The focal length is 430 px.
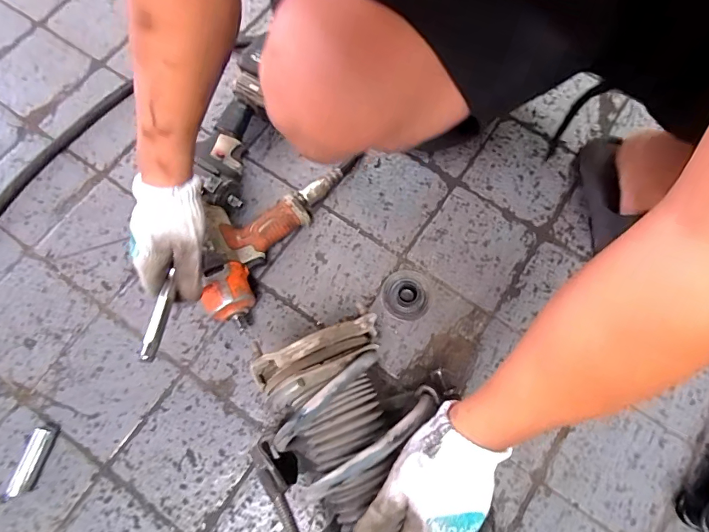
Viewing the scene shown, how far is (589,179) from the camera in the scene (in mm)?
665

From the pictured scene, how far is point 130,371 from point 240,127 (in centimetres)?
38.7

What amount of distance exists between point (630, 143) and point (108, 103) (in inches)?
32.31

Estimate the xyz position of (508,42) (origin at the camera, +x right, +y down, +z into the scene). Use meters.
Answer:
(0.116, -0.167, 0.328)

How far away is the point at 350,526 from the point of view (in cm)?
42.1

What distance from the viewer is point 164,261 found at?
0.451 metres

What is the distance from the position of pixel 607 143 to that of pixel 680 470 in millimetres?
469

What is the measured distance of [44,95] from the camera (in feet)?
2.404

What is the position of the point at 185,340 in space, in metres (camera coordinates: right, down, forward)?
(-0.238, 0.107, 0.602)

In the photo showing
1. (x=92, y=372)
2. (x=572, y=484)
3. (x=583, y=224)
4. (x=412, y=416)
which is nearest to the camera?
(x=412, y=416)

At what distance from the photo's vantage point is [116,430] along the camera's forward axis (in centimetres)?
56.9

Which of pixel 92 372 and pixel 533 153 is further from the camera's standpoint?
pixel 533 153

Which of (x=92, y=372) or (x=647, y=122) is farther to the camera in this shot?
(x=647, y=122)

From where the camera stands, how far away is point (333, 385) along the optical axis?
0.416 meters

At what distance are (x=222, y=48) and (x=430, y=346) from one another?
1.420ft

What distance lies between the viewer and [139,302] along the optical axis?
2.040 ft

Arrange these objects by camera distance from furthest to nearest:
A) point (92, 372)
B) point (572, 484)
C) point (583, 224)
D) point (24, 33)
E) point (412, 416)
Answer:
point (24, 33), point (583, 224), point (92, 372), point (572, 484), point (412, 416)

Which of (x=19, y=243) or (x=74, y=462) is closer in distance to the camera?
(x=74, y=462)

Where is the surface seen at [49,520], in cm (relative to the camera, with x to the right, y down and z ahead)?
(-38.9, 32.5, 53.7)

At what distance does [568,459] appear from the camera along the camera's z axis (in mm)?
546

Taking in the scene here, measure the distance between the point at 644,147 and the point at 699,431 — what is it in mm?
395

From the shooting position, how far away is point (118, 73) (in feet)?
2.406

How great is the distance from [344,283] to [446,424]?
0.298 metres
